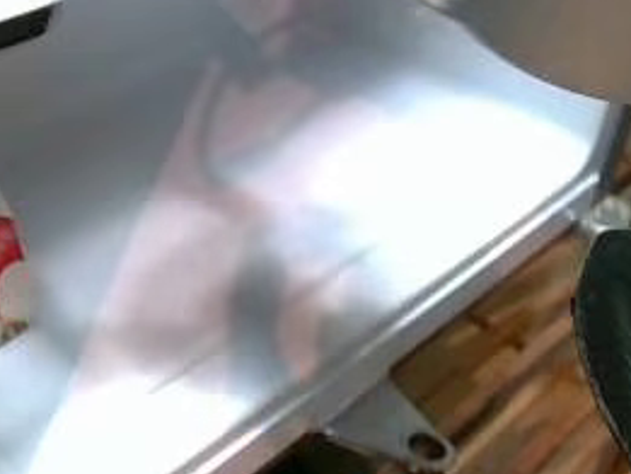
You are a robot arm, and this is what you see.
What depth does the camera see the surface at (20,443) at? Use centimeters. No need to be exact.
32
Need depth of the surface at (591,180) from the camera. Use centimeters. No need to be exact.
49
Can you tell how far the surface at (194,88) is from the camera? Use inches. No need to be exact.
20
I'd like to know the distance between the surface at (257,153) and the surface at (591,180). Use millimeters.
159
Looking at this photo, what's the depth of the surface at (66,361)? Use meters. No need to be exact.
0.35
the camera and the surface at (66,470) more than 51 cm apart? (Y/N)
N
